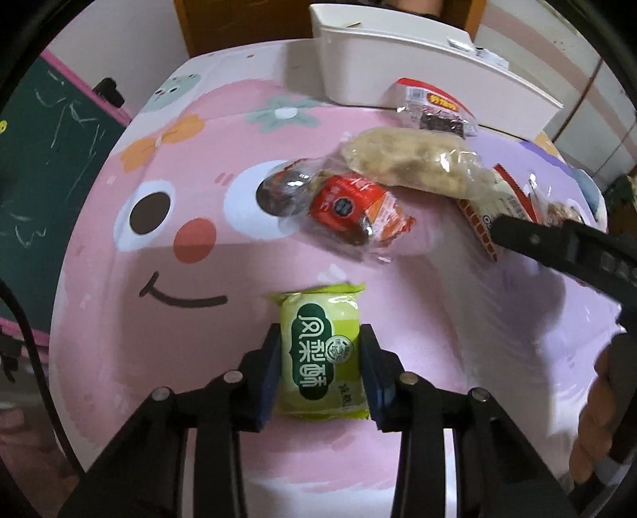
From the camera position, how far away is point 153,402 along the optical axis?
5.7cm

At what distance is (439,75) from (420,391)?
246 millimetres

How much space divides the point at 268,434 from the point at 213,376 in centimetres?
4.4

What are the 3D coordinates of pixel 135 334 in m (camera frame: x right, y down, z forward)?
(-0.120, 0.043, 0.125)

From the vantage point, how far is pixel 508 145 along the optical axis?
0.644 ft

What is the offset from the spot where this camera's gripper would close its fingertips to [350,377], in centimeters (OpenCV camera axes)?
(1.5, 1.3, -3.0)

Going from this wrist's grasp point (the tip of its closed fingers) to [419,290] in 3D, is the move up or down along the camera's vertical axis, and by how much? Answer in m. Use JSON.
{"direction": "up", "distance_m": 0.023}

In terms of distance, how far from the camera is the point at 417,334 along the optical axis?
0.127m

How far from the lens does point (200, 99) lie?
0.722 ft

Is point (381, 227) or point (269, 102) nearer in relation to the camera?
point (381, 227)

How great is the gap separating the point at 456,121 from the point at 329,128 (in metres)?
0.114

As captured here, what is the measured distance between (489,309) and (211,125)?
0.282 m

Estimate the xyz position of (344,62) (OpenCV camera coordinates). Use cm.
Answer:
(2.3, -17.4, 15.0)

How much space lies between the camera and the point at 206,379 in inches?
4.63

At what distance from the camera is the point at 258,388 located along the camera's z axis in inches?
2.83

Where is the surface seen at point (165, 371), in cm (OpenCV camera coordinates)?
(-9.1, 6.1, 11.8)

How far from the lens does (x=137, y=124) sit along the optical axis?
21.4 centimetres

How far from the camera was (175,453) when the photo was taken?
47 mm

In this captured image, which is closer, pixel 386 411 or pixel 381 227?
pixel 386 411

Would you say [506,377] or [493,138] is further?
[493,138]

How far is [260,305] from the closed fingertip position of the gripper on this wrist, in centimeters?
3.5

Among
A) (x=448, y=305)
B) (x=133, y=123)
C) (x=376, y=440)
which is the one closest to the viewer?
(x=376, y=440)

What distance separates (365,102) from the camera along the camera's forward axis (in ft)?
0.634

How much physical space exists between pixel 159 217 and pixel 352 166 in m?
0.145

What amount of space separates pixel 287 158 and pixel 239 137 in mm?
56

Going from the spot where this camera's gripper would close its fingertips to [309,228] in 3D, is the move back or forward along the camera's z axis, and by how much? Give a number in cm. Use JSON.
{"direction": "forward", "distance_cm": 2.0}

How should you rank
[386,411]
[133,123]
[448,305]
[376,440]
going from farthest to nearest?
[133,123] > [448,305] > [376,440] > [386,411]
